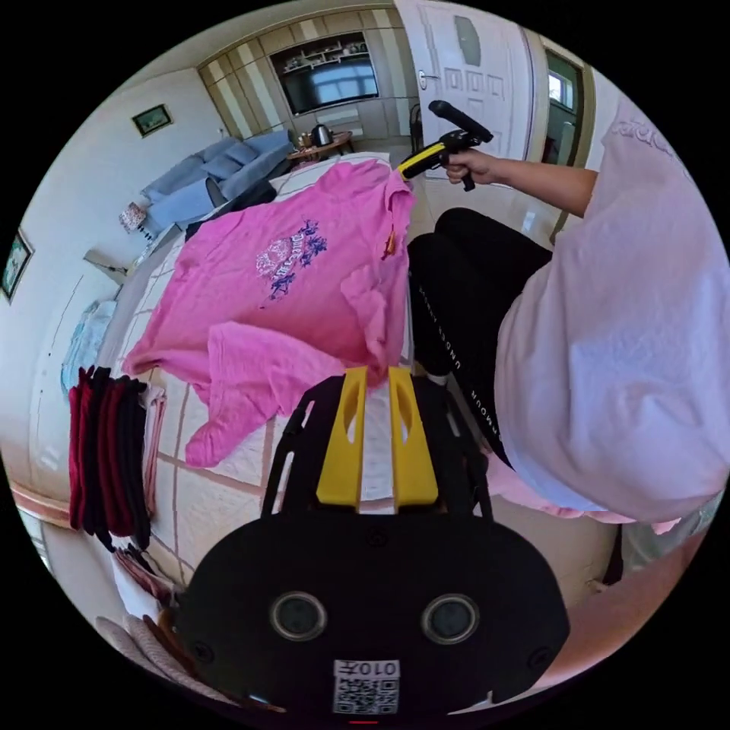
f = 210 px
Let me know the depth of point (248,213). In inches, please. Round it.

~17 inches

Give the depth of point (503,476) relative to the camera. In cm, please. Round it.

~32 centimeters

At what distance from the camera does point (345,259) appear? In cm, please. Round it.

~31 centimeters

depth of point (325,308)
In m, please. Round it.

~0.28 meters

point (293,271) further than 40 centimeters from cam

No

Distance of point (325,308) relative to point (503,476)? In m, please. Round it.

~0.42 meters

